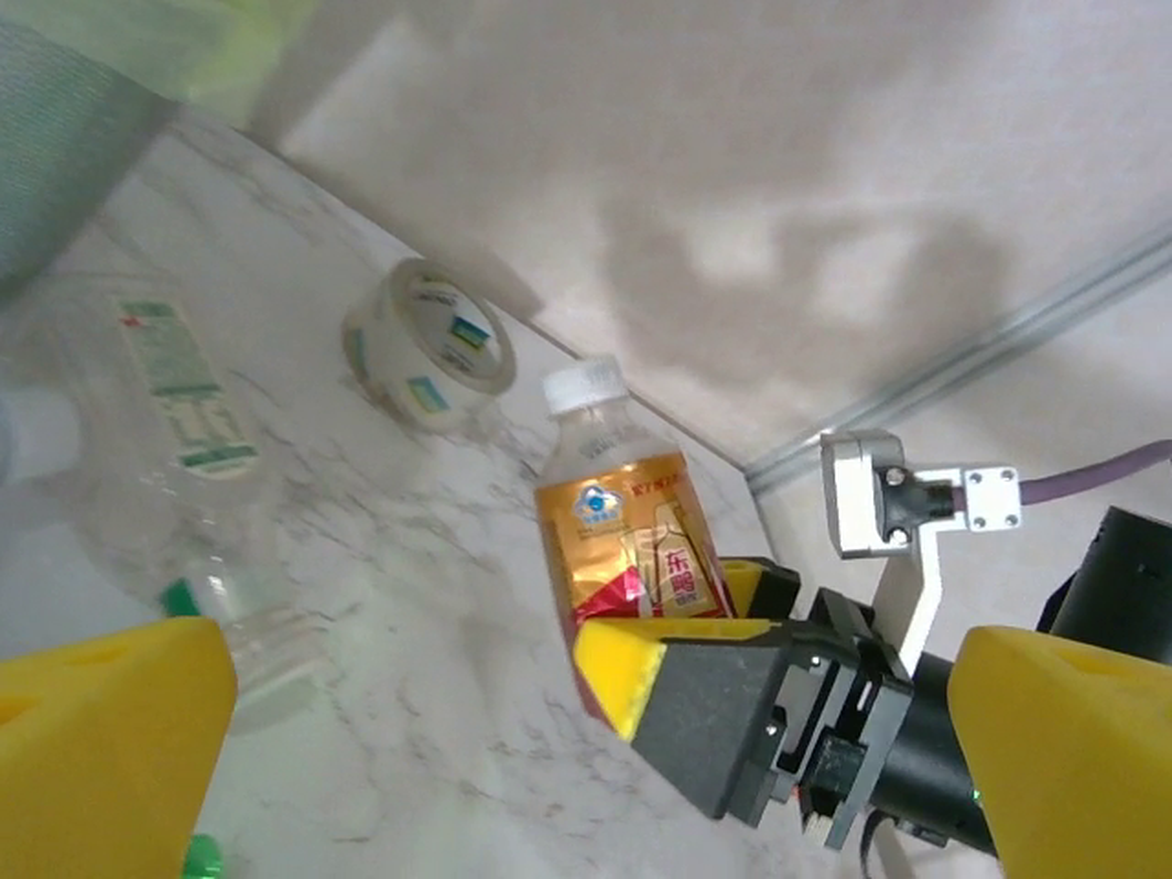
the green label at 189,398 real-world length (mm): 73
direct distance the bottle at 169,486–the green label at 189,398 (mm): 35
the bottle at 169,486 depth (from camera) (mm): 239
distance from camera to the green label at 189,398 (mm): 255
